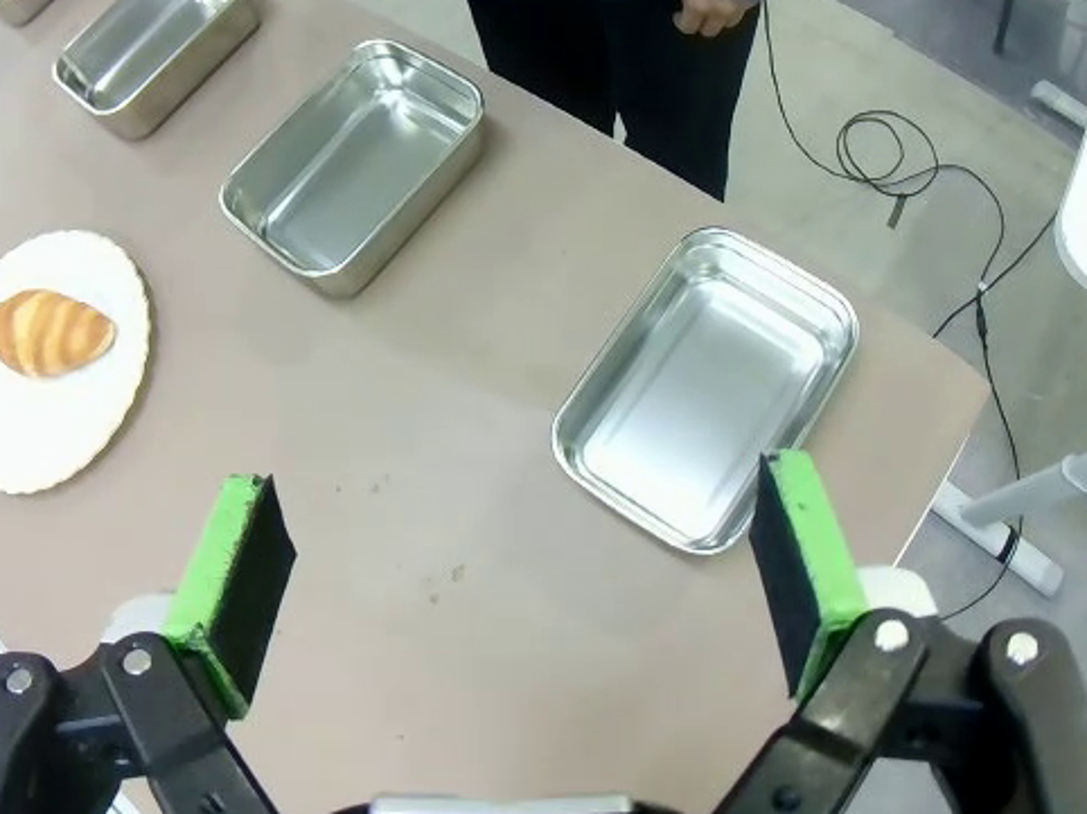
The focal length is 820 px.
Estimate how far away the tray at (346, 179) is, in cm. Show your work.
True size ≈ 18.9 cm
Opposite edges: (275, 256), (443, 65)
Size in the image = √((443 − 275)² + (256 − 65)²) = 254 px
Depth = focal length × true size / size in the image = 820 × 18.9 / 254 = 61.0 cm
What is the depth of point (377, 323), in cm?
57.0
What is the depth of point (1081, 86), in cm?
154.5
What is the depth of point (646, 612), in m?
0.470
